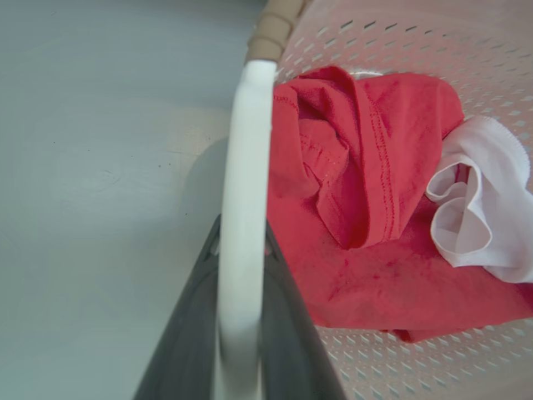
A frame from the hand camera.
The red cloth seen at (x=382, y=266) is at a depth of 19 centimeters.
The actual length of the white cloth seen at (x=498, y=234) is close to 11 centimeters.
